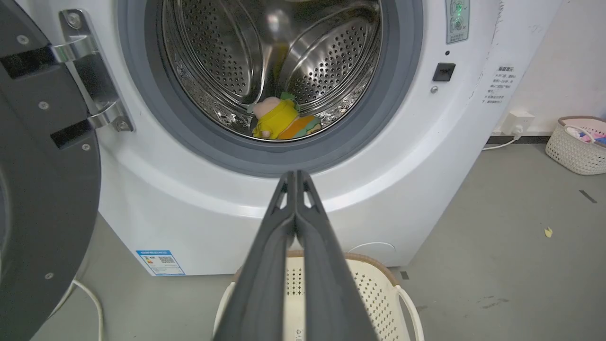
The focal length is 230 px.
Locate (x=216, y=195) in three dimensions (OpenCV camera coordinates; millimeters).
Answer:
(-140, 51, 393)

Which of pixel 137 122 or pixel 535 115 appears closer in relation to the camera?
pixel 137 122

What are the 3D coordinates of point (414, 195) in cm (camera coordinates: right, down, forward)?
(19.5, 5.1, 38.7)

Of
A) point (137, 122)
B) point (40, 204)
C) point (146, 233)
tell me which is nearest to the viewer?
point (40, 204)

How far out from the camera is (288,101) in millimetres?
554

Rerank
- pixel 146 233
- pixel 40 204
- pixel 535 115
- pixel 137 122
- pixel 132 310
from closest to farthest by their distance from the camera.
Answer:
1. pixel 40 204
2. pixel 137 122
3. pixel 146 233
4. pixel 132 310
5. pixel 535 115

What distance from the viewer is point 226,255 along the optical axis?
0.481m

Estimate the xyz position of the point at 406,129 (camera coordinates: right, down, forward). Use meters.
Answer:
(0.155, -0.052, 0.328)

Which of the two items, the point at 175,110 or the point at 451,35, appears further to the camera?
the point at 175,110

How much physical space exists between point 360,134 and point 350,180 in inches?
3.45

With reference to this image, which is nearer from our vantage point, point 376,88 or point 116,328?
point 376,88

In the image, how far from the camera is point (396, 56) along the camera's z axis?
26.7 centimetres

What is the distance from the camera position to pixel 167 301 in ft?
1.689

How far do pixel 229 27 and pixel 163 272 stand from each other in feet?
1.953

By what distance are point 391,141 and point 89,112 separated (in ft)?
1.281

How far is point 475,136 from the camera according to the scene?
0.316m

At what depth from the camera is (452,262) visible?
59.3 centimetres

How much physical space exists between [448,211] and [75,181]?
0.871m

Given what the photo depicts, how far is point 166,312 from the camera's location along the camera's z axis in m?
0.499

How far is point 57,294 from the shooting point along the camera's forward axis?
0.265m

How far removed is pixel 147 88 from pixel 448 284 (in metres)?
0.723

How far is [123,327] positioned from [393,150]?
25.39 inches

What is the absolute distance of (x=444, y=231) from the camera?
667mm
